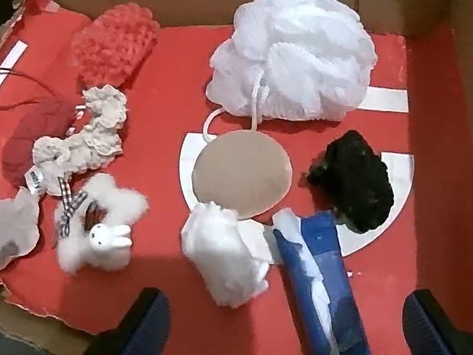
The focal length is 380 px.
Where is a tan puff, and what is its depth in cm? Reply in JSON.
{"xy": [242, 173], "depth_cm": 20.4}
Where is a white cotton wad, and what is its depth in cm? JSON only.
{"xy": [226, 255], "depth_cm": 16.5}
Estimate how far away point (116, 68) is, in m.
0.23
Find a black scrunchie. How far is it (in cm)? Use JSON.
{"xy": [358, 181], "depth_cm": 17.6}
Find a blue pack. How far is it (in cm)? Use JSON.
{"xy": [323, 292], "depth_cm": 15.9}
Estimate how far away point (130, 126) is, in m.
0.24
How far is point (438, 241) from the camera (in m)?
0.18
